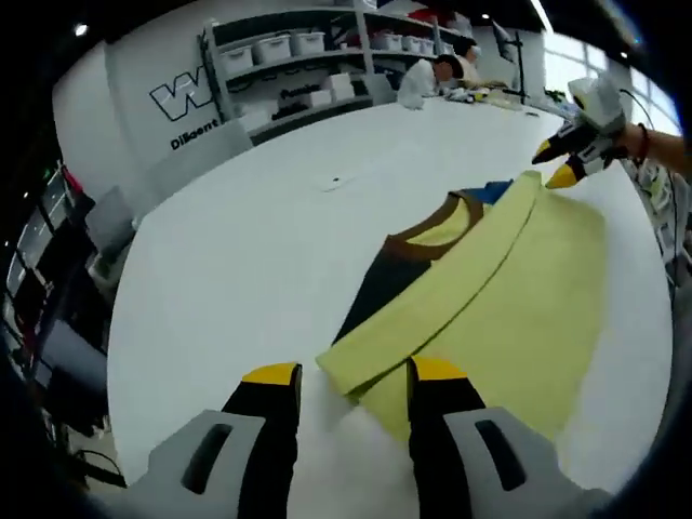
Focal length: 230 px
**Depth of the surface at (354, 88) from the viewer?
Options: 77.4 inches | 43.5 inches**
77.4 inches

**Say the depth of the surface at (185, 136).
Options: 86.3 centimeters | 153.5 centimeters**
153.5 centimeters

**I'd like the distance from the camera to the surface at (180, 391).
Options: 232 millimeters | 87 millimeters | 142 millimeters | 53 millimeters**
142 millimeters

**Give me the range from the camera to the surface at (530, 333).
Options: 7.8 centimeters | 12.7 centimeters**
12.7 centimeters

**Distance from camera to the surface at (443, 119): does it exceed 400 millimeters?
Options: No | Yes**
Yes

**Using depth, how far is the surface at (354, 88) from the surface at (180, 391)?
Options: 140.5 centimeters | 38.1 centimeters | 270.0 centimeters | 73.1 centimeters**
270.0 centimeters

